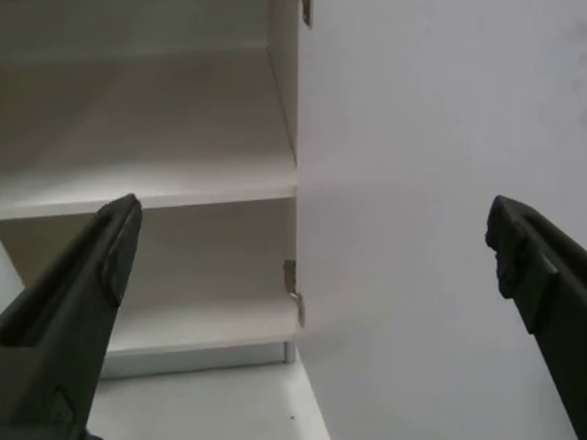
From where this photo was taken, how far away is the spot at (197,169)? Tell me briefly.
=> Estimated at 56.0 centimeters.
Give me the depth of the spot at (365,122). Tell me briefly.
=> About 32.1 centimeters from the camera.
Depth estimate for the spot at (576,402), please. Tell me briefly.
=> 8.9 centimeters or so.
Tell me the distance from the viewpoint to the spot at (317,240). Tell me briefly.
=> Estimated at 49.4 centimeters.
